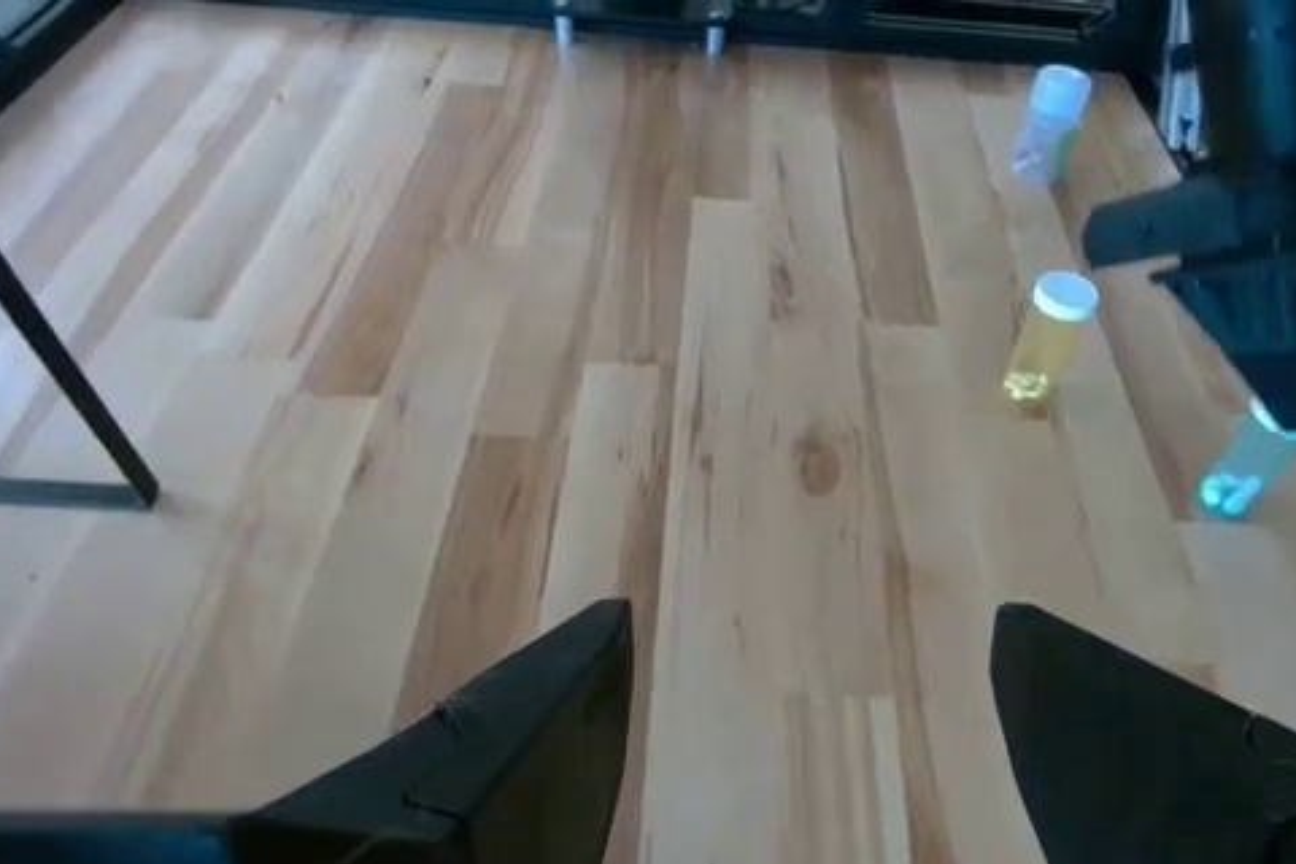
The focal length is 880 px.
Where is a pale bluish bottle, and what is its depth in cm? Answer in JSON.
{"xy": [1264, 449], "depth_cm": 35.4}
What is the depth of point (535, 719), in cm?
7.2
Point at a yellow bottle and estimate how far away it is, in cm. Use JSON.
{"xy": [1065, 295], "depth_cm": 37.9}
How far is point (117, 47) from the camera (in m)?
0.57
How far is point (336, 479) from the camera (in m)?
0.36
